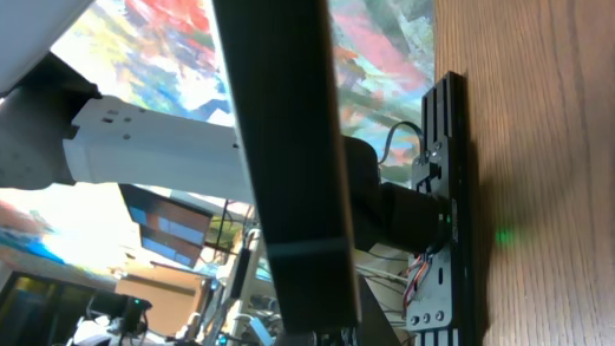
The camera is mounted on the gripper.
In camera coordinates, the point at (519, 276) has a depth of 29.9 cm.
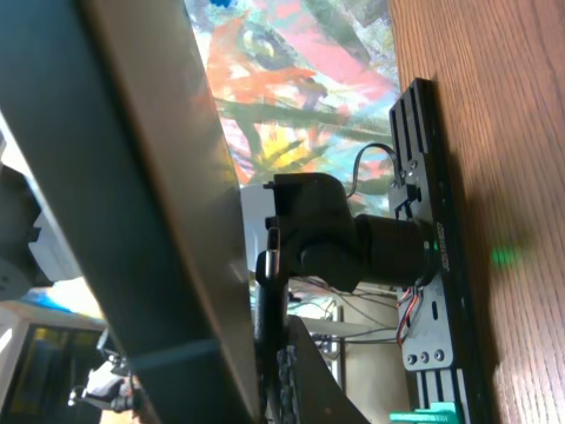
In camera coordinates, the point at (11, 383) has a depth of 398.8 cm.
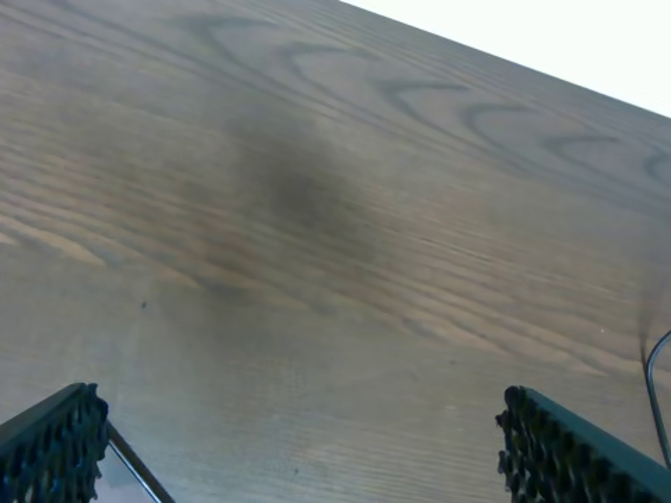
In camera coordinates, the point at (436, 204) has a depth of 43.9 cm.
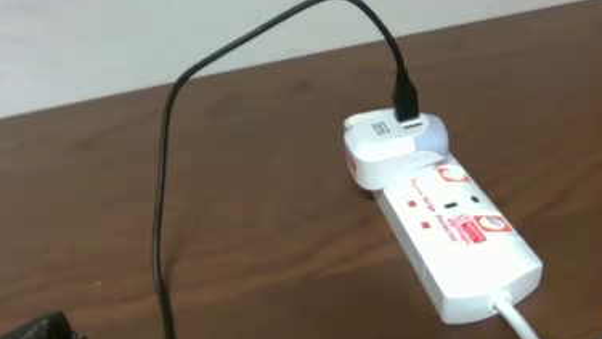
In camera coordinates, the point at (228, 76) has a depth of 61.6 cm.
